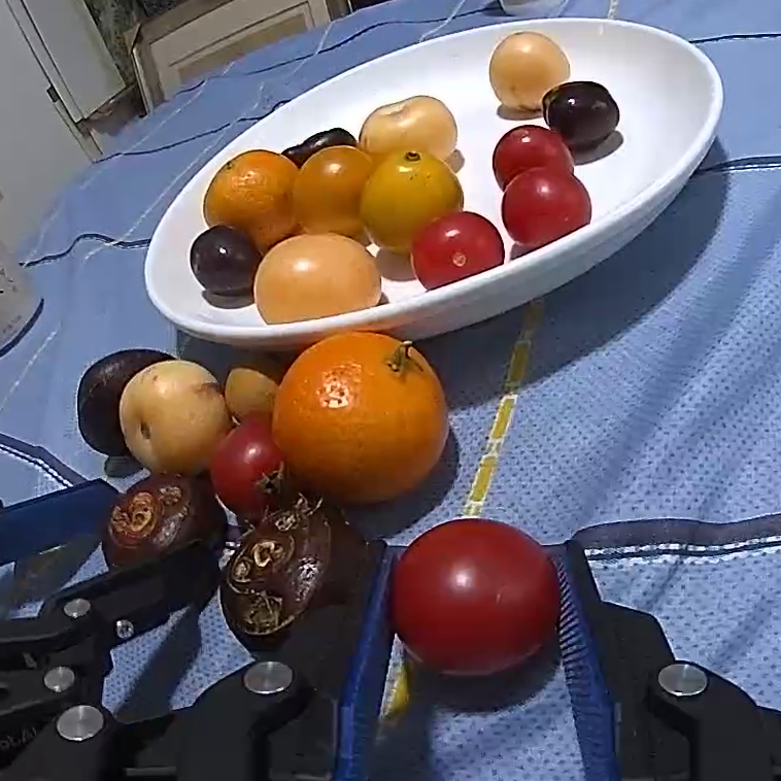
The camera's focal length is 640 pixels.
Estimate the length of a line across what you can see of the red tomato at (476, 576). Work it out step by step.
Physical size ≈ 3.0 cm
Edges: (476, 517), (476, 676)
Apparent size = 676 - 517 = 159 px
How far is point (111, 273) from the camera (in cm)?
33.5
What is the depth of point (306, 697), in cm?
7.5
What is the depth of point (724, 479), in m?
0.143
